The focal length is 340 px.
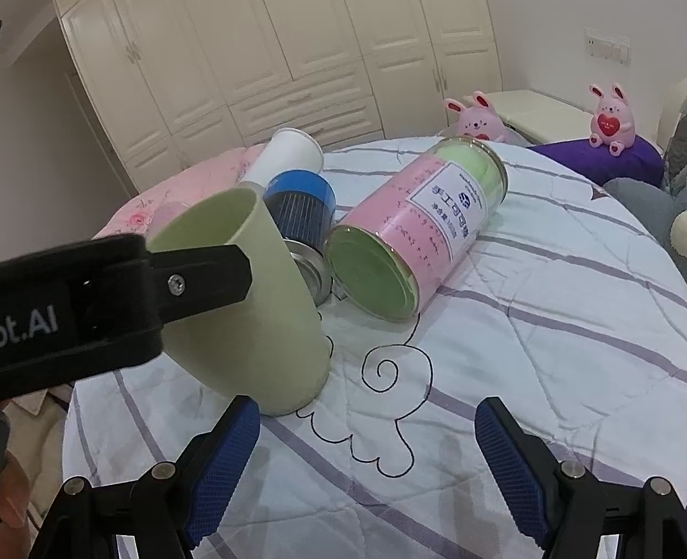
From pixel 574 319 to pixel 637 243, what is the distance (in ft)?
0.336

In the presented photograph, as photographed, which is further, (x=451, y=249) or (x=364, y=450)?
(x=451, y=249)

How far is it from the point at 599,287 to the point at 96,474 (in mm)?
357

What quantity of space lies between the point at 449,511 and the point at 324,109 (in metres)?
1.955

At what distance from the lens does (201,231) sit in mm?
168

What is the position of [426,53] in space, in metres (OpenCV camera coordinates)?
(0.429, -1.267, 1.564)

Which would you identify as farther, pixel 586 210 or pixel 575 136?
pixel 575 136

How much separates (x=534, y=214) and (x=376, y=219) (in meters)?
0.146

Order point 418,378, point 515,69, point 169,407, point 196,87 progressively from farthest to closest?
point 196,87, point 515,69, point 169,407, point 418,378

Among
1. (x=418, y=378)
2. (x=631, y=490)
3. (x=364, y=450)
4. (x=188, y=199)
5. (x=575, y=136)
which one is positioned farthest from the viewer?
(x=188, y=199)

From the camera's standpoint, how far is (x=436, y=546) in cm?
9.8

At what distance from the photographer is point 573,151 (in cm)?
57.2

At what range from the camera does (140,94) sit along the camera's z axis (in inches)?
60.58

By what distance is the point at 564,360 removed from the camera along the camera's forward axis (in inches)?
5.53

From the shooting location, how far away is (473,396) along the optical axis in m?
0.145

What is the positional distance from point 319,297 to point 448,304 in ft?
0.269

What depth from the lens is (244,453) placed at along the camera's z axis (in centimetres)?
9.5

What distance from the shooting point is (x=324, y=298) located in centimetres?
22.8

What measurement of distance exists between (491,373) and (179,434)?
183 millimetres

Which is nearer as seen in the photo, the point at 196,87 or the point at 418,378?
the point at 418,378

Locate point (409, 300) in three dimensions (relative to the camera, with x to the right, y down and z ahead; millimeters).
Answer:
(34, 11, 174)

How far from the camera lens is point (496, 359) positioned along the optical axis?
0.156 meters

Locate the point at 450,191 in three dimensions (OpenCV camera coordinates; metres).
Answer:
(0.060, -0.051, 0.184)
